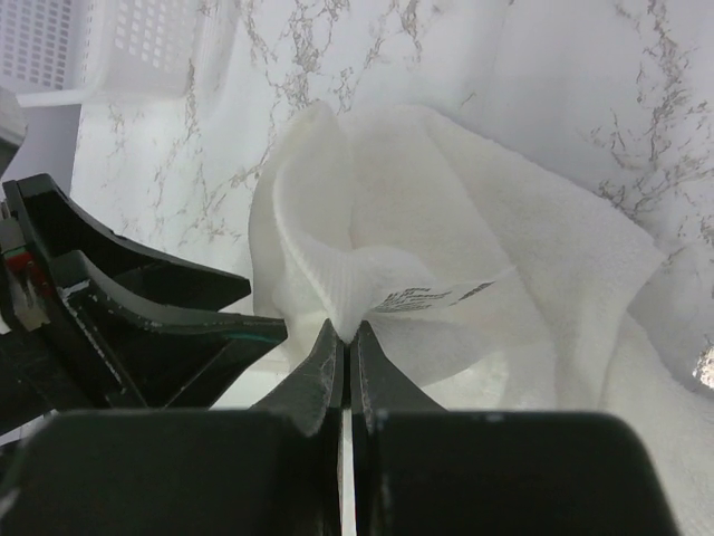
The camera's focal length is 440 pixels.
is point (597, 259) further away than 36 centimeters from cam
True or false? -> False.
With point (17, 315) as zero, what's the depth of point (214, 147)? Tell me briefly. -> Close to 30.2 centimeters.
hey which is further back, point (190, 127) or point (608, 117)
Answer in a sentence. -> I think point (190, 127).
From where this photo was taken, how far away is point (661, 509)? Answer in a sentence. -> Its depth is about 3.0 centimeters.
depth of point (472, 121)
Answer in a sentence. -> Point (472, 121) sits about 28.8 centimeters away.
